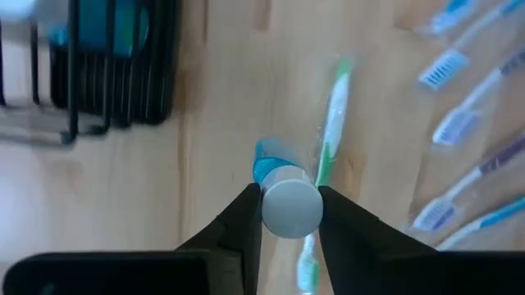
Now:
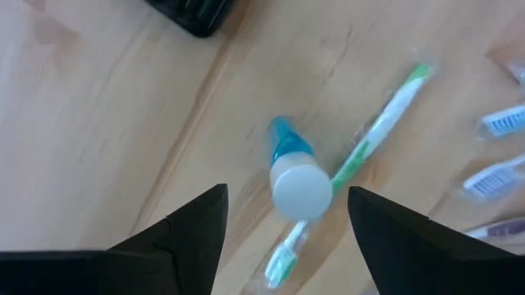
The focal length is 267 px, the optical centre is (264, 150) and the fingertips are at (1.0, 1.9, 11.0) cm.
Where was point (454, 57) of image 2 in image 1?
[366, 43]
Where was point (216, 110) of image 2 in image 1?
[198, 169]
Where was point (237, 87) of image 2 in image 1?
[206, 145]
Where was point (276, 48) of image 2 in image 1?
[221, 103]
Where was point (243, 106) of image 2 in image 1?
[218, 156]
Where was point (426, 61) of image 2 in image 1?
[346, 56]
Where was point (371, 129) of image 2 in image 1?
[326, 132]
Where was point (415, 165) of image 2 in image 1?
[381, 142]
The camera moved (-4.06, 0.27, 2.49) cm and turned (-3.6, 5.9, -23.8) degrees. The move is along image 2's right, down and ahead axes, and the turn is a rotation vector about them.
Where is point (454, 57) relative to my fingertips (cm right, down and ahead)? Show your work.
In image 1: (366, 43)
Lens distortion: small
Corrected for the turn = (366, 43) rotated by (3.6, -5.9, 23.8) degrees = (375, 73)
Parallax in x = 375 − 454 = -79 px
Pixels from centre = 375 − 264 = 111 px
Depth = (focal length × move right − pixels from centre × move ahead) / parallax = (267 × (-4.06) − 111 × 2.49) / (-79) = (-1084.02 − 276.39) / (-79) = -1360.41 / (-79) = 17.2 cm
Right of the camera ≈ 12.4 cm
Down from the camera ≈ -6.1 cm
Offset = (right, down, depth) − fingertips = (12.4, -6.1, 17.2) − (1.0, 1.9, 11.0) = (11.4, -8.0, 6.2) cm
Between the fingers? no
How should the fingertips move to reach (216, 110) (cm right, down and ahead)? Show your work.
In image 1: (198, 169)
Lens distortion: small
Corrected for the turn = (198, 169) rotated by (3.6, -5.9, 23.8) degrees = (170, 118)
Parallax in x = 170 − 216 = -46 px
Pixels from centre = 170 − 264 = -94 px
Depth = (focal length × move right − pixels from centre × move ahead) / parallax = (267 × (-4.06) − (-94) × 2.49) / (-46) = (-1084.02 − (-234.06)) / (-46) = -849.96 / (-46) = 18.5 cm
Right of the camera = (x − centre x) × depth / focal length = (216 − 264) × 18.5 / 267 = -3.3 cm
Down from the camera = (y − centre y) × depth / focal length = (110 − 150) × 18.5 / 267 = -2.8 cm
Offset = (right, down, depth) − fingertips = (-3.3, -2.8, 18.5) − (1.0, 1.9, 11.0) = (-4.3, -4.7, 7.5) cm
Between the fingers? no
